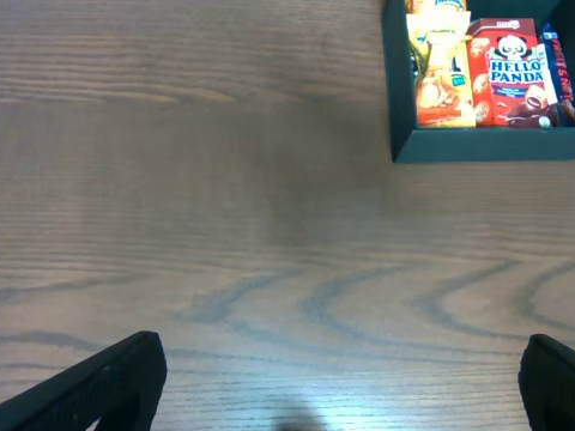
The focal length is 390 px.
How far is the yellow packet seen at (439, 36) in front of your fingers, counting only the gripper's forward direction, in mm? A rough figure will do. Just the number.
342
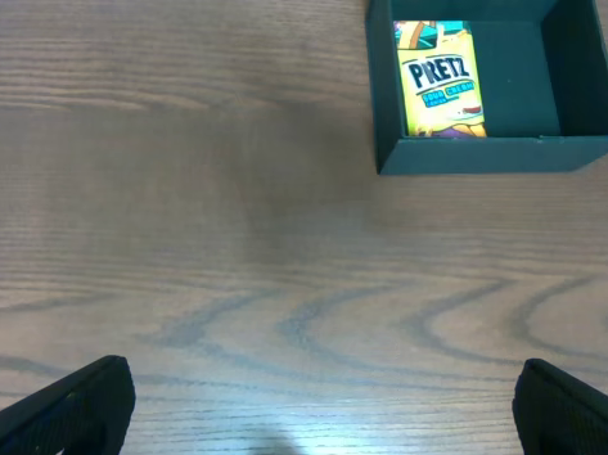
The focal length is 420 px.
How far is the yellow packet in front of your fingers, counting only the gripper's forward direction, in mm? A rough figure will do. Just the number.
372
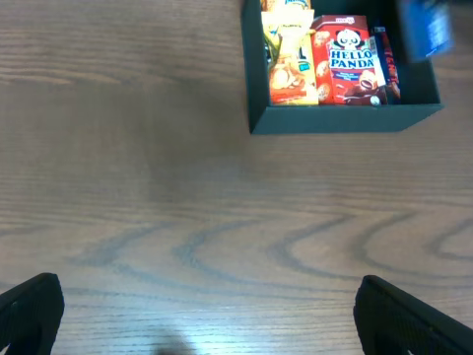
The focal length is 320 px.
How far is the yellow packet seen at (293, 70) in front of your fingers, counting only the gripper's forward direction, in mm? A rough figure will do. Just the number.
324
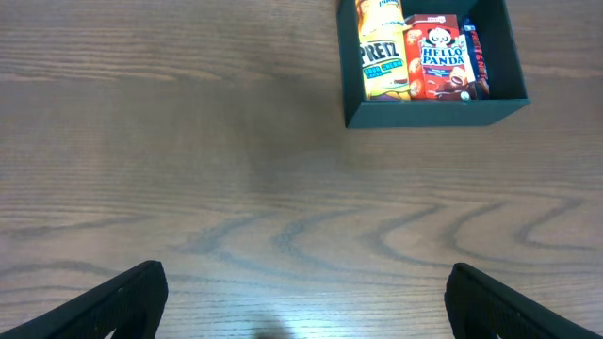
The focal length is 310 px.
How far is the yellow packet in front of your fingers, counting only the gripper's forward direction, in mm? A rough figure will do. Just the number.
364
